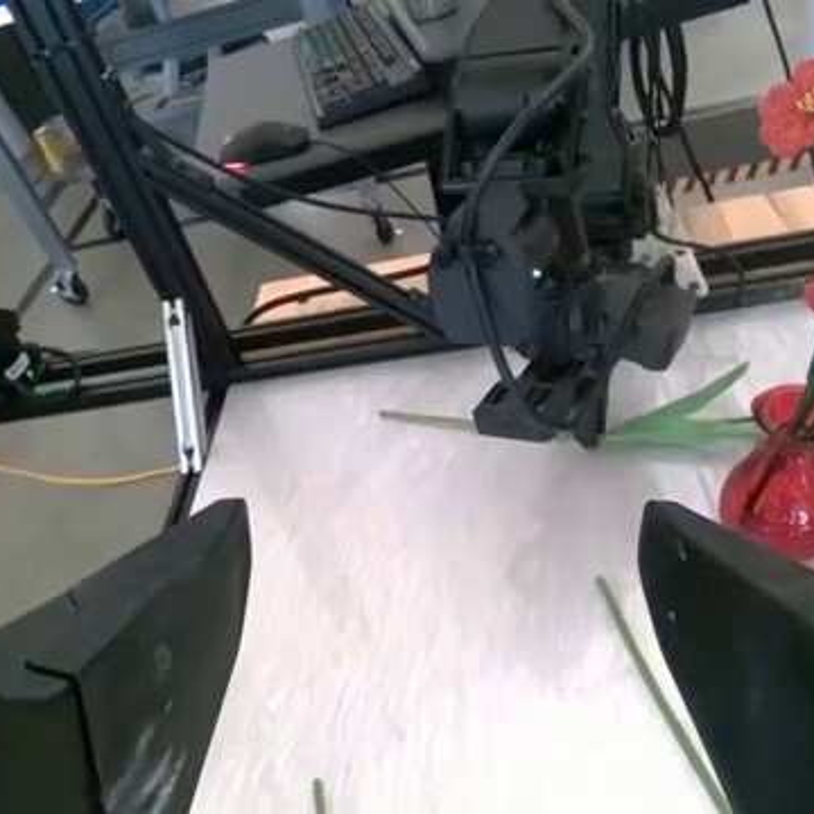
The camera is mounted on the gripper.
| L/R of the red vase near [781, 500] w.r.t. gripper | Right |
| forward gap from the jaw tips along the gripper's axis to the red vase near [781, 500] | 28.3cm |
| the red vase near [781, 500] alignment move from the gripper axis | Right by 22.3cm / down by 14.3cm |
